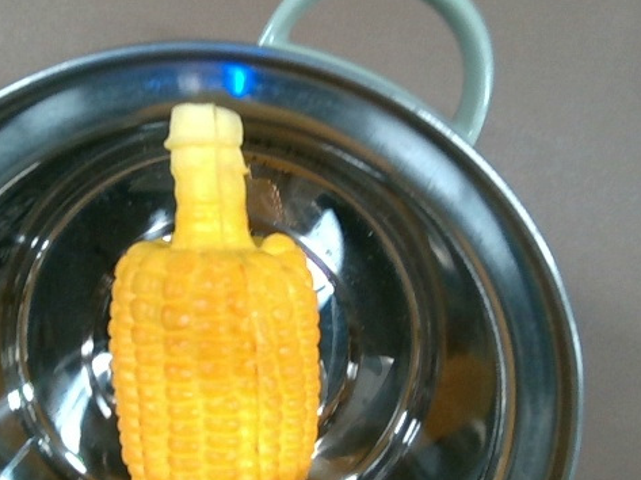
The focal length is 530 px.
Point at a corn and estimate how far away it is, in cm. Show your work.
Pixel: (213, 311)
Edges: (112, 368), (317, 362)
Span in the image = √((317 - 112)² + (368 - 362)²) = 205 px
True span ≈ 4.7 cm
Depth = focal length · true span / span in the image = 530 · 4.7 / 205 = 12.2 cm
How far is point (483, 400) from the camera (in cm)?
19.4
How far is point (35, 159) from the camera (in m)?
0.158
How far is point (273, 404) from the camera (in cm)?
11.8
